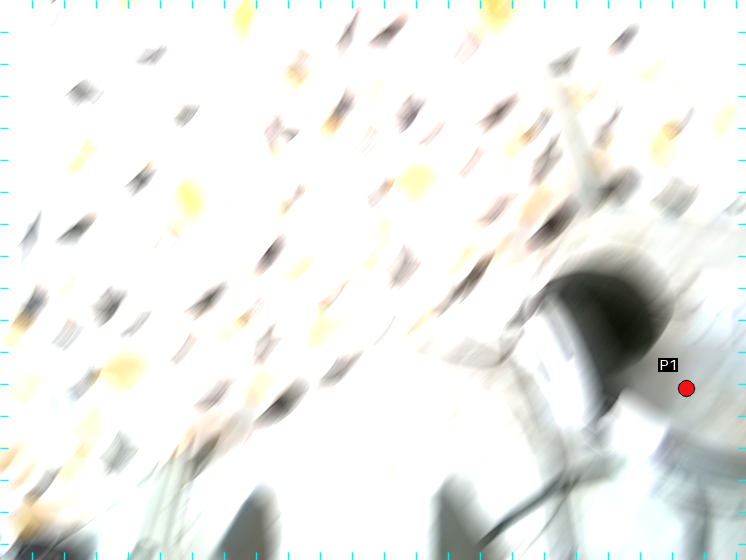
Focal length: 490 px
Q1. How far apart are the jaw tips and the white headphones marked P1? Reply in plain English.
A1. Looks like 0.409 metres.

